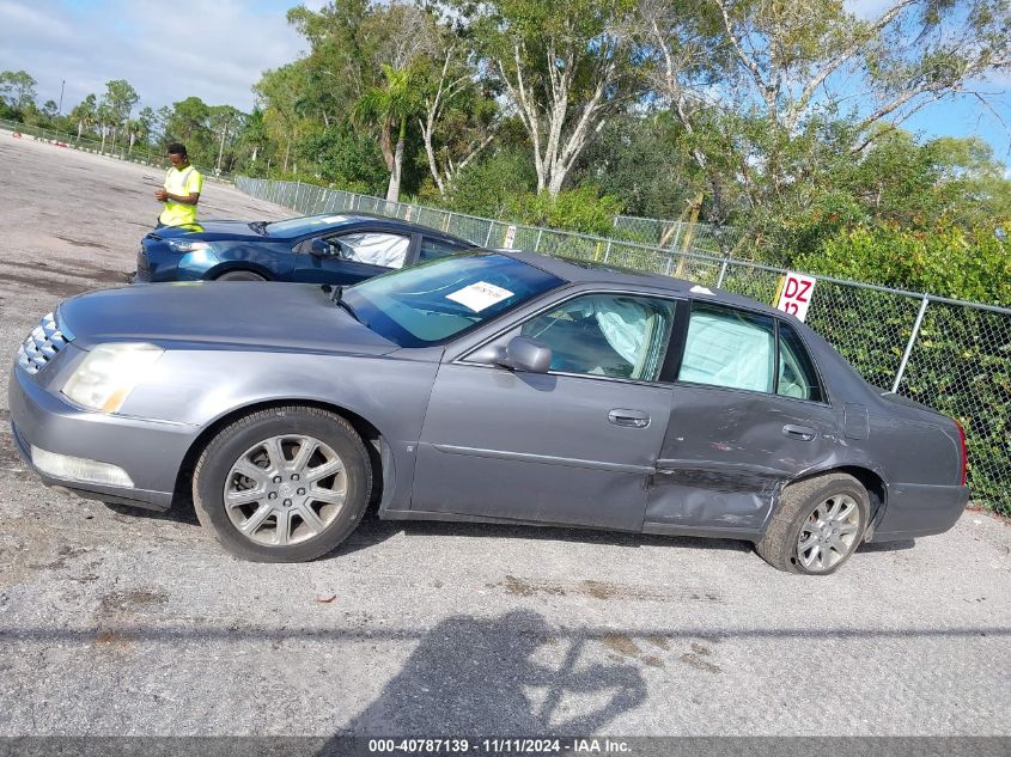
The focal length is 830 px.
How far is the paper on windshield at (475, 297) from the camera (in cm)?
440.2
